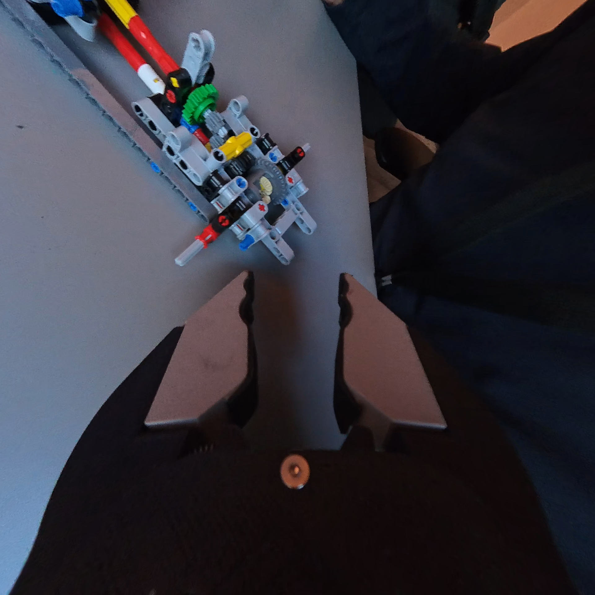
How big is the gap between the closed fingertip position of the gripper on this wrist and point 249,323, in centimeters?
5.4

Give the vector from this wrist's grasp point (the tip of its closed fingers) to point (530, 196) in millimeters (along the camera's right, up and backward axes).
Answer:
(150, 50, -9)

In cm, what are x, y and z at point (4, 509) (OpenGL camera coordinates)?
(-9.6, -6.9, -8.2)

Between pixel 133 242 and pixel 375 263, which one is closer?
pixel 133 242

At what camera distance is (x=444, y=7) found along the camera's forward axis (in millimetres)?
716

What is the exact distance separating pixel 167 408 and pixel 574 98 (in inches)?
10.92

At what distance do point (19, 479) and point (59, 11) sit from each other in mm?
175

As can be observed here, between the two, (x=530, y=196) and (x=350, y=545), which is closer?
(x=350, y=545)

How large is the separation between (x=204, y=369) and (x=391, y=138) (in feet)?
1.466

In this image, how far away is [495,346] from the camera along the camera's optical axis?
17.2cm

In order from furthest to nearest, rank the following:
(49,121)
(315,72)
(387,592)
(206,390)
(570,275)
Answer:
(315,72) > (570,275) > (49,121) > (206,390) > (387,592)

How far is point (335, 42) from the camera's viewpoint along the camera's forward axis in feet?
0.903

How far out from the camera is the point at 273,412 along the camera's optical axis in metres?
0.149

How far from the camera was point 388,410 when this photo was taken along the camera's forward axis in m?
0.065

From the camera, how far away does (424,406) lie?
0.066m

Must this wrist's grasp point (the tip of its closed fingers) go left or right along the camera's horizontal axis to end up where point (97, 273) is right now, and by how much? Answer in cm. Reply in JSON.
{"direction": "left", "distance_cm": 8.7}

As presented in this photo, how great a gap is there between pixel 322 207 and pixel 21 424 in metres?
0.209

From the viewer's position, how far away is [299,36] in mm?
233

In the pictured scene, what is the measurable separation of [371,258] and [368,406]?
197mm

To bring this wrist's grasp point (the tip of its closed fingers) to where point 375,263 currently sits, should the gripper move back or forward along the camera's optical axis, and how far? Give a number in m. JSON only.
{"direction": "forward", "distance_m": 0.109}

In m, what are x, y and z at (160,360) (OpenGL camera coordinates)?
(-0.043, -0.020, -0.079)

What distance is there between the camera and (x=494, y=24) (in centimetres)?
306.0

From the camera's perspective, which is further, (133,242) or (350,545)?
(133,242)

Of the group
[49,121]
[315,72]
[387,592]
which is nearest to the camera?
[387,592]

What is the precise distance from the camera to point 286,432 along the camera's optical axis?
0.499 ft

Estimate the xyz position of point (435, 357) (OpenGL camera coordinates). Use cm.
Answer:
(4.5, -2.0, -8.1)

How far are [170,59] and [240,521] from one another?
0.177 metres
